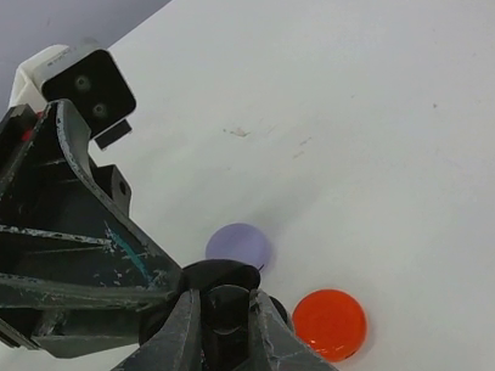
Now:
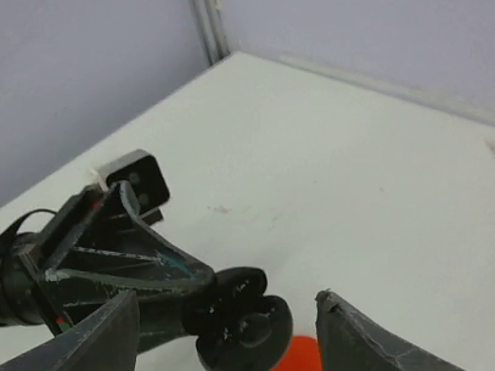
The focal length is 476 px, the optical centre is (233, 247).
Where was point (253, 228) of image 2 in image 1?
[275, 154]
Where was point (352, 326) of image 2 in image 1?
on the gripper
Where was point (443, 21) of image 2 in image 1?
out of view
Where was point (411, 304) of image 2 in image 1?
[467, 252]
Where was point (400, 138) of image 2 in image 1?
[460, 38]
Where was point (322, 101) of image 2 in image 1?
out of view
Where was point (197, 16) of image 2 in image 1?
out of view
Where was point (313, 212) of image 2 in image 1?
[347, 134]
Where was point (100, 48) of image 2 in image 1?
out of view
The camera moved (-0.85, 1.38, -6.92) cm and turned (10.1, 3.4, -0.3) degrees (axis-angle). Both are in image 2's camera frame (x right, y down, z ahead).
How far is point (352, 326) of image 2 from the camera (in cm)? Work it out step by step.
Match in image 1: it moves with the camera, so can't triangulate
Depth by eye: about 11.1 cm
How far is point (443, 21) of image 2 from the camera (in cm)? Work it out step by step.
Match in image 1: out of view, so can't triangulate
Depth by eye: about 48.5 cm
